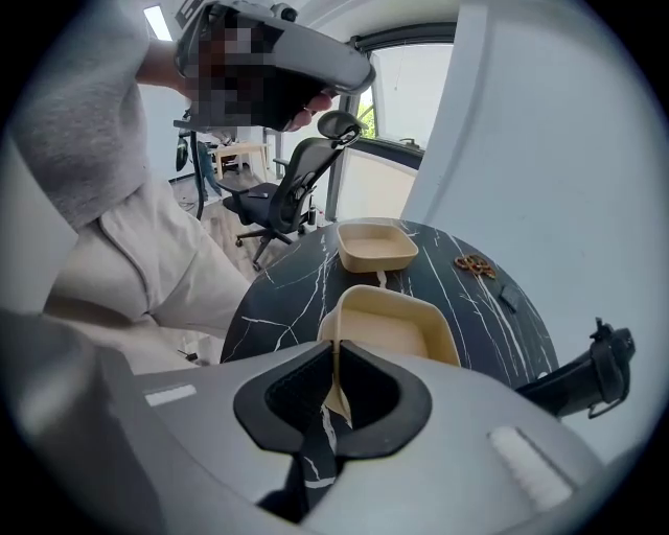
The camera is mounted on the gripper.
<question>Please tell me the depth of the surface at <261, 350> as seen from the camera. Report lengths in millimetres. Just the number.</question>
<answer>180</answer>
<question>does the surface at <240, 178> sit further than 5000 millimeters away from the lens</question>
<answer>No</answer>
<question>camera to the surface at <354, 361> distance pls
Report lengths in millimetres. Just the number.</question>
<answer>86</answer>
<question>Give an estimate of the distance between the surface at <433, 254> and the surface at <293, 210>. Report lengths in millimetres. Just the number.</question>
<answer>880</answer>
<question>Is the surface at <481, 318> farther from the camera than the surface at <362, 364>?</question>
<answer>Yes</answer>
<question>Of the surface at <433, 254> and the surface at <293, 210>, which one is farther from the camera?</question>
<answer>surface at <293, 210></answer>
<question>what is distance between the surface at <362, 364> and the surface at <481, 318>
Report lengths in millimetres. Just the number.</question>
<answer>347</answer>
